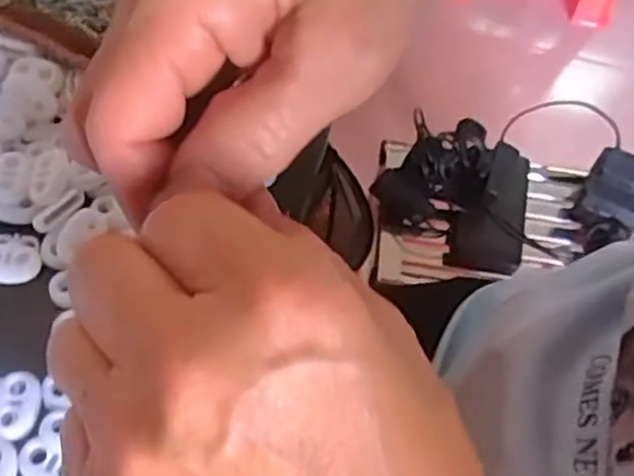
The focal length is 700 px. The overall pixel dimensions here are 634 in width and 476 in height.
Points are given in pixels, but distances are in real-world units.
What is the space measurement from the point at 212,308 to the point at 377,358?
0.113 ft

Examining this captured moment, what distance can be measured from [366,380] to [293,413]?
1.6 centimetres

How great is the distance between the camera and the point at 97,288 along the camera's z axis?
0.151m

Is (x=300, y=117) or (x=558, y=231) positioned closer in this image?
(x=300, y=117)

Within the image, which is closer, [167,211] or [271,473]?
[271,473]

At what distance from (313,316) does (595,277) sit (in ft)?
0.885

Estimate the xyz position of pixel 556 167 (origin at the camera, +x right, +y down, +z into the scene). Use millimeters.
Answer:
(292, -86, 910)

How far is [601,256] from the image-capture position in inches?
15.39

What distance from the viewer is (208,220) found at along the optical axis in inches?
6.18

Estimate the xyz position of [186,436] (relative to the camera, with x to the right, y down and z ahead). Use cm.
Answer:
(-2.5, 3.8, 13.0)

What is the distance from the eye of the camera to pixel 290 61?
0.547 feet

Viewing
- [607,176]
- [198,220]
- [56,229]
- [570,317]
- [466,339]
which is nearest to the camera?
[198,220]

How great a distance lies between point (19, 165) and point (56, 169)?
1.6 cm

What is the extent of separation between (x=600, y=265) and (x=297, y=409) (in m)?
0.286

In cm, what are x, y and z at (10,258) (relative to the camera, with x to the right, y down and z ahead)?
(-11.3, 0.8, 24.5)

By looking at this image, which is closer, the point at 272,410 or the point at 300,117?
the point at 272,410

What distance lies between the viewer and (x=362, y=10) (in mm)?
167

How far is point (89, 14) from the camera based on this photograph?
0.308 metres

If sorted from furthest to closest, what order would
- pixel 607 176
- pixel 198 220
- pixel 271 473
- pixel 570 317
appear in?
pixel 607 176 → pixel 570 317 → pixel 198 220 → pixel 271 473

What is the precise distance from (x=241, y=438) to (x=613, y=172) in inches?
30.27

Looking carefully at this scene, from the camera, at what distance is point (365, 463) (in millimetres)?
137

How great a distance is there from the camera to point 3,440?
0.694ft

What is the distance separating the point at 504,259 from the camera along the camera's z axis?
2.549 ft
